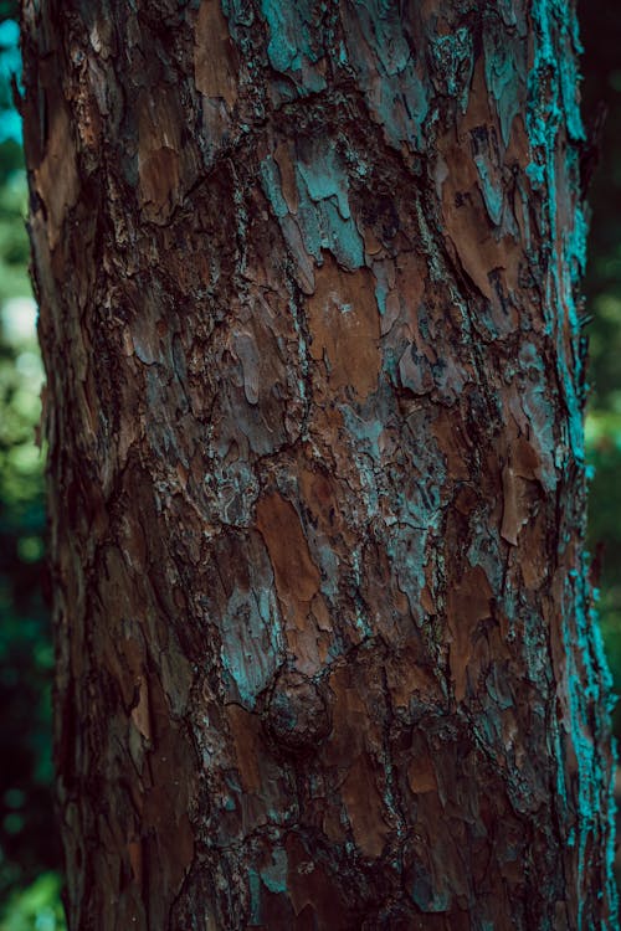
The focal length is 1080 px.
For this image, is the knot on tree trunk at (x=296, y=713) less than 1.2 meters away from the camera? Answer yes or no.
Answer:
yes
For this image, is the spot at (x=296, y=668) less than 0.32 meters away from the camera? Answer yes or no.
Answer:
no
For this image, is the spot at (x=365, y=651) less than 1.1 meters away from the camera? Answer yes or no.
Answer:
yes
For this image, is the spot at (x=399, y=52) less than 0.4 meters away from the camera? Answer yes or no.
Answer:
no
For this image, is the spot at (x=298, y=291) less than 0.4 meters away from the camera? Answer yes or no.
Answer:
no
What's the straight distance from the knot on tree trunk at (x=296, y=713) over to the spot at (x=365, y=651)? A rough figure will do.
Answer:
roughly 6 centimeters
